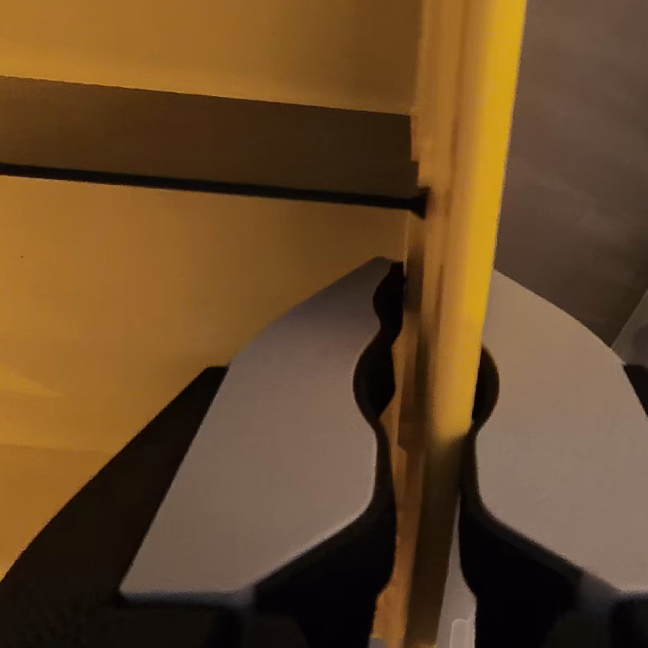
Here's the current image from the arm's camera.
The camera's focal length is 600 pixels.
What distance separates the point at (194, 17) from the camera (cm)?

15.7 centimetres

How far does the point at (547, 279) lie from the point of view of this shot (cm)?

17.4 centimetres

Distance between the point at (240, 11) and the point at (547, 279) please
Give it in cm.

11.2 centimetres

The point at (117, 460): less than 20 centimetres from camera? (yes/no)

Yes

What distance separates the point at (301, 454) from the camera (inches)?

3.3 inches

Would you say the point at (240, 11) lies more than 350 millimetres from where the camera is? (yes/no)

No

